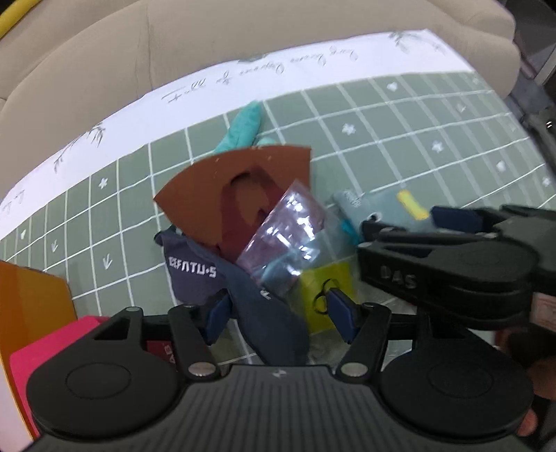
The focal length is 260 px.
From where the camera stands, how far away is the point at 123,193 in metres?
0.25

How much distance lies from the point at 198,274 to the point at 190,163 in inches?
5.12

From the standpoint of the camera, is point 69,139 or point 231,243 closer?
point 231,243

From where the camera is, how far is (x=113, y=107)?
0.31 metres

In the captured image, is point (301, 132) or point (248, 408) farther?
point (301, 132)

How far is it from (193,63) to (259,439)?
17.17 inches

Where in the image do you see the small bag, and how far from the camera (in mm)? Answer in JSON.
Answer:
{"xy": [288, 236], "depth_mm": 177}

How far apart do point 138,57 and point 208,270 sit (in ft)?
1.45

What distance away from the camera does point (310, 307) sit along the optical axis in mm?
182

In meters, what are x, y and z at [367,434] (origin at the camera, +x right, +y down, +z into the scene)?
(0.018, 0.040, 0.038)

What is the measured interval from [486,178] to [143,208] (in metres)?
0.38

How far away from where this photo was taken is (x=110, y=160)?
0.27 m

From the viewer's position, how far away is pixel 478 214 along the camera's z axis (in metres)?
0.14

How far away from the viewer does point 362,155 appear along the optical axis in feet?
0.79

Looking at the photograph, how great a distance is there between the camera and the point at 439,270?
73 mm

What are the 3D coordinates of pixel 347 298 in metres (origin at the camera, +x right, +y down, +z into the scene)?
(0.033, 0.032, 0.118)

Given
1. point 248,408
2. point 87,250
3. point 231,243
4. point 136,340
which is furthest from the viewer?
point 87,250

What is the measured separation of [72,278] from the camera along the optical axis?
0.22 meters
